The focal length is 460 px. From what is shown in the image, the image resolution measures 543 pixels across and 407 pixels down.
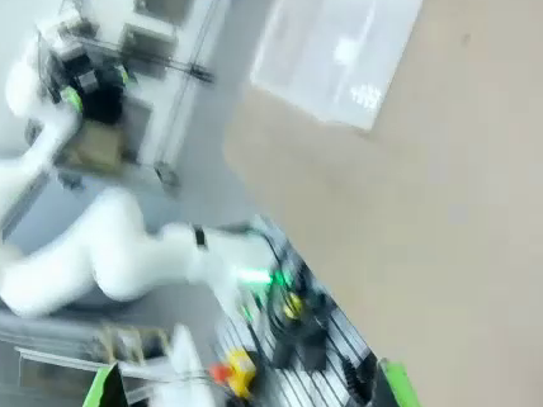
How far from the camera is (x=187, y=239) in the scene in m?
0.914

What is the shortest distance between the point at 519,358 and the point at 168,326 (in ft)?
12.204

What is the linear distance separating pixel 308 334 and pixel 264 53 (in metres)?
0.500

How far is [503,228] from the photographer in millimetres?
389

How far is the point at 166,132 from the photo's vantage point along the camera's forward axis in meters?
4.113

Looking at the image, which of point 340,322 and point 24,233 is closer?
point 340,322

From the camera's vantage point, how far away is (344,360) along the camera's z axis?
692 millimetres

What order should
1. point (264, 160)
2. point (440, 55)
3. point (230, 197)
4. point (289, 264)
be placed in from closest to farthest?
1. point (440, 55)
2. point (264, 160)
3. point (289, 264)
4. point (230, 197)

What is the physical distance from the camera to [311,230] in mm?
662

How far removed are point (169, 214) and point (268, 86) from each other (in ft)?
11.247

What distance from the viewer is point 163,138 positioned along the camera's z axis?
412.1 cm

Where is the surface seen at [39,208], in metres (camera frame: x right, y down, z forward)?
(-2.004, 0.017, 3.654)

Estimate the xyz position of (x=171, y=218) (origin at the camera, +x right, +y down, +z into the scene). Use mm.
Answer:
(-896, 132, 4087)

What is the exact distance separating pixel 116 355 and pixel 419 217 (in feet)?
10.150

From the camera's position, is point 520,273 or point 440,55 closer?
point 520,273

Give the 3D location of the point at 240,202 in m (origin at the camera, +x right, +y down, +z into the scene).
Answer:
(-0.193, -0.009, 2.869)

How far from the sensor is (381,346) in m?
0.492

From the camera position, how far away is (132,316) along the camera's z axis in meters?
4.842

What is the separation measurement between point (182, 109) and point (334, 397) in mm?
3640

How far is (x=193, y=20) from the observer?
376.4 cm

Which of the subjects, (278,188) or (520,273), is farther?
(278,188)

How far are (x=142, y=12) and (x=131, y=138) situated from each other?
114.5 centimetres

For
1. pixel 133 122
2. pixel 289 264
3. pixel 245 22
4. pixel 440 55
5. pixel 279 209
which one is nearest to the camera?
pixel 440 55
